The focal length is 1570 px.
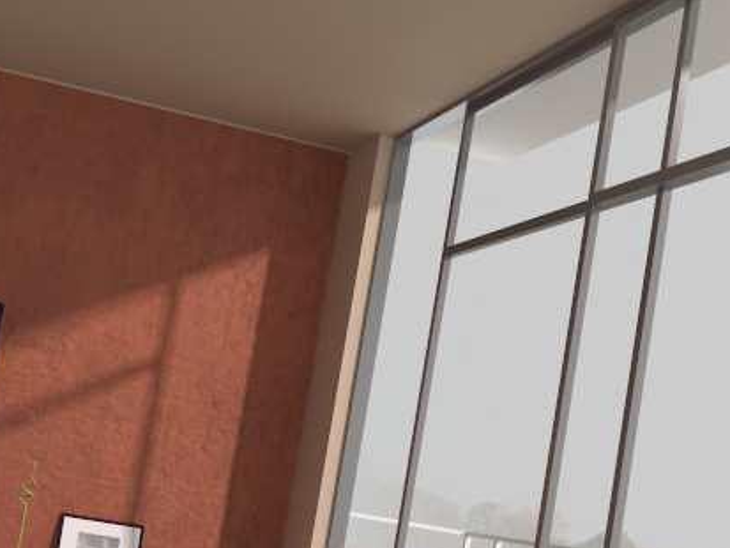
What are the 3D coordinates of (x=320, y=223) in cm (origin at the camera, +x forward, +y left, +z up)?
(914, 26, 29)

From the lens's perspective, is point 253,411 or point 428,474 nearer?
point 253,411

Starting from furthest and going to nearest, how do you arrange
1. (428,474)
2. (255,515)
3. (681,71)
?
(428,474) → (255,515) → (681,71)

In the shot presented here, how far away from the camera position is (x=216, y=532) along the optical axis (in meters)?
8.77

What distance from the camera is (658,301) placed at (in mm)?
25214

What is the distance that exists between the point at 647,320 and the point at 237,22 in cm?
262

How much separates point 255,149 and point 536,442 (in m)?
17.1

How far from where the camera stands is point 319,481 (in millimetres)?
8438

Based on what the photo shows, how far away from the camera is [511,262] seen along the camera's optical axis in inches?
1034

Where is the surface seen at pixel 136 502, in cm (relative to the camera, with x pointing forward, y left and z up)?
(865, 127, -127)

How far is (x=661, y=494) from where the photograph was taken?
80.5 feet

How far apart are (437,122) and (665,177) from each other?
9.19 feet

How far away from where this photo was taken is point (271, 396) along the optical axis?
8.94m

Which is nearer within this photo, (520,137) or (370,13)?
(370,13)

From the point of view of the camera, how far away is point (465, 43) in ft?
22.6

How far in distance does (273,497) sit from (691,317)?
56.0ft

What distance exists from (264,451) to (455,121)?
7.22ft

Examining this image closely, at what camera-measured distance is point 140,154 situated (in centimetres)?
886

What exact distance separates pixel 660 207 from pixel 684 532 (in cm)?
1960

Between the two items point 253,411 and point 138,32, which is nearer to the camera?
point 138,32

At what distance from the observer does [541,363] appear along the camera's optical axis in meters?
25.7

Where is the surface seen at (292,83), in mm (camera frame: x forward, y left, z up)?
(8004, 367, 959)

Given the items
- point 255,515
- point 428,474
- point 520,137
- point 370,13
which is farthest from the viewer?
point 428,474
